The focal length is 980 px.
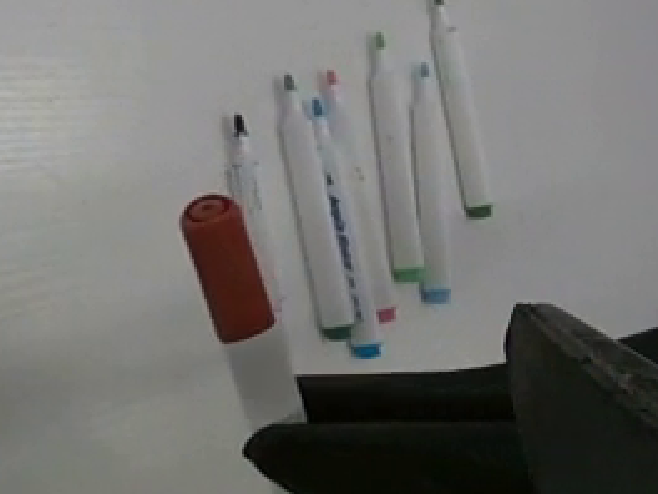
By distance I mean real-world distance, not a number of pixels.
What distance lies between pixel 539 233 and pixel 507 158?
0.154ft

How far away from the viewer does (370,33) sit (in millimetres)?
435

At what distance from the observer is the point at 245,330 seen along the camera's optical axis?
19.8 cm

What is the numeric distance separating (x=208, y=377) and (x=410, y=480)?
16.7 centimetres

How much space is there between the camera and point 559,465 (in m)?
0.127

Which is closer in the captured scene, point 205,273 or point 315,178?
point 205,273

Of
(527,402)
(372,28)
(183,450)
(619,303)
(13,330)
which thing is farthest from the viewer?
(619,303)

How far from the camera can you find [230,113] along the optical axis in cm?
37.4

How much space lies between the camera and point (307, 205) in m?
0.397

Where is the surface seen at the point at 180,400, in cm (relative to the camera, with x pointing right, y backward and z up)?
(-5.4, -35.3, -5.5)

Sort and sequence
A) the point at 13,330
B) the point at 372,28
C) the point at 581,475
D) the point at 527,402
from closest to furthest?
the point at 581,475
the point at 527,402
the point at 13,330
the point at 372,28

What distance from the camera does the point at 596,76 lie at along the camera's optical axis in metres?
0.578

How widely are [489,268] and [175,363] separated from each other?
0.649 ft

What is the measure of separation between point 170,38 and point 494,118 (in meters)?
0.205

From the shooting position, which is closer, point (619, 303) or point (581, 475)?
point (581, 475)

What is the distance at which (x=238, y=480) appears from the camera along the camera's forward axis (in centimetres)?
37.1

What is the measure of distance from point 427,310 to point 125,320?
6.55 inches

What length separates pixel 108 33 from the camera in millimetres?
335

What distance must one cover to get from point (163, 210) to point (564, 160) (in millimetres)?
277

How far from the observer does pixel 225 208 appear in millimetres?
189

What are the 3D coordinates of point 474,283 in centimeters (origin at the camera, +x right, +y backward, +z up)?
(7.1, -48.3, -1.7)

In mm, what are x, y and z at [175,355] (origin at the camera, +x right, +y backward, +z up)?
(-56, -352, -39)

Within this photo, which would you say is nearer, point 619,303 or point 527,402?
point 527,402
